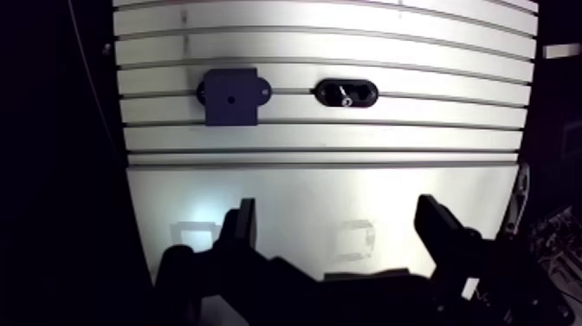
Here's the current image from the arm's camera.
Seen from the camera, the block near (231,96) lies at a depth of 0.452 m.
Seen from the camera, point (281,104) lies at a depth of 0.532 m.
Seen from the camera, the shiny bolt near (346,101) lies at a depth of 0.492 m.
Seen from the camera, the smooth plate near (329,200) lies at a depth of 0.594 m.
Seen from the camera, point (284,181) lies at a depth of 0.574 m.
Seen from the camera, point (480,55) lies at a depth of 0.507 m.
